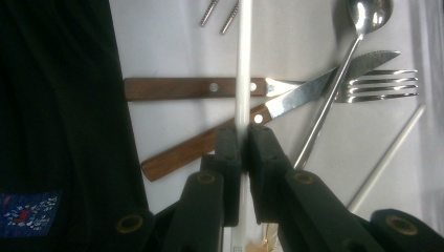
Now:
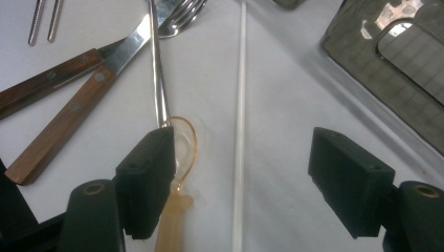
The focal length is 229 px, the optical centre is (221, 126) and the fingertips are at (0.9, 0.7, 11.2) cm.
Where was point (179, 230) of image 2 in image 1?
out of view
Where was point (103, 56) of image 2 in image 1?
[269, 91]
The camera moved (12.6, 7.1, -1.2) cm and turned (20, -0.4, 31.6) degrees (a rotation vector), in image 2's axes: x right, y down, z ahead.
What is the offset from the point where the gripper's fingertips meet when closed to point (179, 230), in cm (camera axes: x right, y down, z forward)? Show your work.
Same point in image 1: out of view, so can't triangulate
Depth ≈ 14.1 cm
Right of the camera = (x − centre x) × depth / focal length = (179 − 221) × 14.1 / 229 = -2.6 cm
Down from the camera = (y − centre y) × depth / focal length = (230 − 126) × 14.1 / 229 = 6.4 cm
From the fingertips = (right, down, depth) − fingertips = (-2.6, 6.4, 14.1) − (0.9, 0.7, 11.2) = (-3.5, 5.7, 2.9) cm
If I closed now, would that point be between the fingertips? no
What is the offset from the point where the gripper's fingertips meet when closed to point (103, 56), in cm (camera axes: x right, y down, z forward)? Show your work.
Same point in image 1: (269, 91)
Lens distortion: small
Corrected for the turn = (269, 91) rotated by (-20, 0.4, -31.6) degrees = (266, 147)
Parallax in x = 266 − 103 = 163 px
Pixels from centre = 266 − 221 = 45 px
Depth = (focal length × move right − pixels from centre × move ahead) / parallax = (229 × 12.6 − 45 × (-1.2)) / 163 = (2885.4 − (-54)) / 163 = 2939.4 / 163 = 18.0 cm
Right of the camera = (x − centre x) × depth / focal length = (103 − 221) × 18.0 / 229 = -9.3 cm
Down from the camera = (y − centre y) × depth / focal length = (56 − 126) × 18.0 / 229 = -5.5 cm
From the fingertips = (right, down, depth) − fingertips = (-9.3, -5.5, 18.0) − (0.9, 0.7, 11.2) = (-10.2, -6.2, 6.8) cm
If I closed now, would that point be between the fingertips? no
